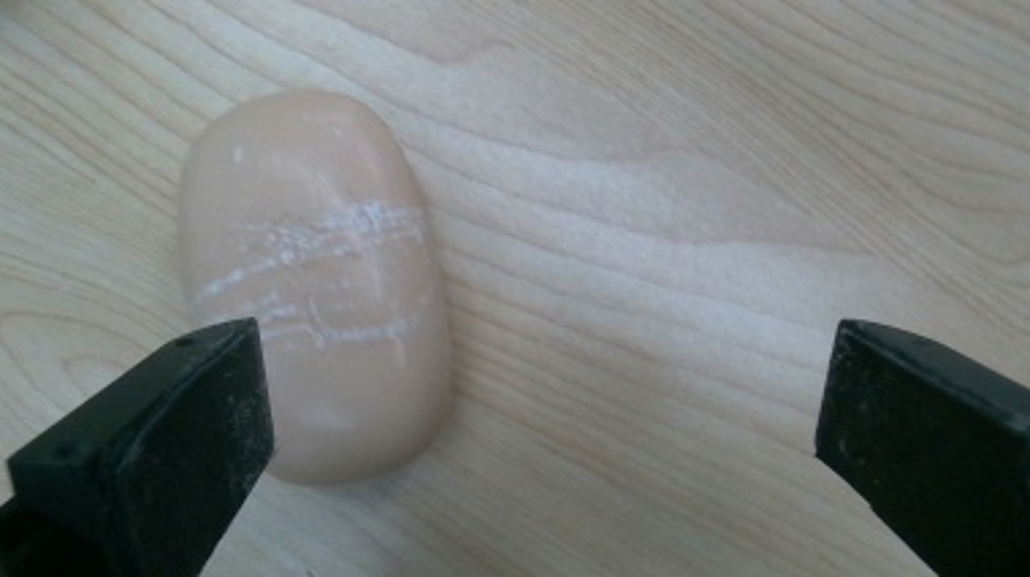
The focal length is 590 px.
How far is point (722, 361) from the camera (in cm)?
15.1
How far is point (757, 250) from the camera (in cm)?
15.1
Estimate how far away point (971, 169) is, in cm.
14.9
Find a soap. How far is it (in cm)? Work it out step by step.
Location: (307, 253)
Edge pixels: (266, 97), (361, 478)
Size in the image = sqrt((361 - 266)**2 + (478 - 97)**2) = 393 px
Physical size ~ 8.9 cm
Distance from the camera = focal length * physical size / size in the image = 590 * 8.9 / 393 = 13.4 cm
